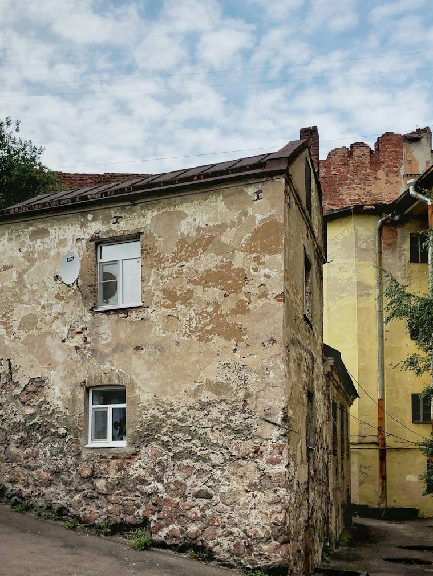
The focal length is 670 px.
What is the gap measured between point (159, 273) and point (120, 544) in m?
4.77

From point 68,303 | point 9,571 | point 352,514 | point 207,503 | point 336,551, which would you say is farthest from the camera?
point 352,514

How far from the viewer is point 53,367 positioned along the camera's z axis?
41.4 ft

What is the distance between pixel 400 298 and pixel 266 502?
583 cm

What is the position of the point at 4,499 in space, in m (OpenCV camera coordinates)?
(-4.08, 4.07, 12.59)

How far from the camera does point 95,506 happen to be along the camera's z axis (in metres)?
11.7

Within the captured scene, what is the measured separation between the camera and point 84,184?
92.2ft

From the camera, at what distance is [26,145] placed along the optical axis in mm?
22664

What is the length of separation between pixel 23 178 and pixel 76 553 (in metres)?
14.5

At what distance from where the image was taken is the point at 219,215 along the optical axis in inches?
469

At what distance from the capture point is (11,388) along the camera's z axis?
12.9 meters

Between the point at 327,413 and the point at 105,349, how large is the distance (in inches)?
257

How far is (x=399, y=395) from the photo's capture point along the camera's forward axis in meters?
25.6

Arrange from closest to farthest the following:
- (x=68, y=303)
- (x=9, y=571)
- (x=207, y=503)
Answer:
(x=9, y=571), (x=207, y=503), (x=68, y=303)

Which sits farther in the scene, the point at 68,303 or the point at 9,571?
the point at 68,303

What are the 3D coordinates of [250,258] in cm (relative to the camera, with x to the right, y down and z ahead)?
(57, -50, 1154)

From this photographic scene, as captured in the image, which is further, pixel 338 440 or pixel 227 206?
pixel 338 440

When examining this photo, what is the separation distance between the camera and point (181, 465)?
1118 cm

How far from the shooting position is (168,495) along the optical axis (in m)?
11.2

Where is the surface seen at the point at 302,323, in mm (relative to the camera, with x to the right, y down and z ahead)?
(1660, 690, 13078)

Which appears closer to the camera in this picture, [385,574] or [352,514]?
[385,574]

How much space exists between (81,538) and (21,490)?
1917 millimetres

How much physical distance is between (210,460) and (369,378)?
16.0 m
